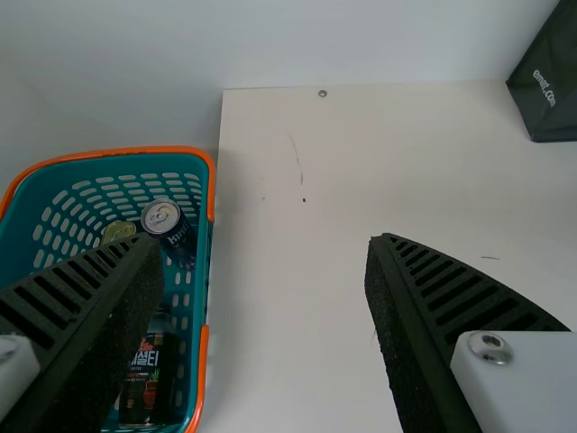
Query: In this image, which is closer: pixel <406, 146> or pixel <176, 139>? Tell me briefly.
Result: Of pixel <406, 146> and pixel <176, 139>, the lower depth value goes to pixel <406, 146>.
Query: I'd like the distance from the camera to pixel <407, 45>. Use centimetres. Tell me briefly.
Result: The depth of pixel <407, 45> is 54.1 centimeters.
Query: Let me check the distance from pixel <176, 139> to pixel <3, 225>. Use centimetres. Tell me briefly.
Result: Taking depth into account, pixel <176, 139> and pixel <3, 225> are 34.7 centimeters apart.
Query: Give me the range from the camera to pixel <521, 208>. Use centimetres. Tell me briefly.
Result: The estimated depth of pixel <521, 208> from the camera is 48.8 centimeters.
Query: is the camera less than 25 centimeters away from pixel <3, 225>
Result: No
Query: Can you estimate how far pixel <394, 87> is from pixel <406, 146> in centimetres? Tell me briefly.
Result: A straight line from pixel <406, 146> to pixel <394, 87> would be 12.3 centimeters long.
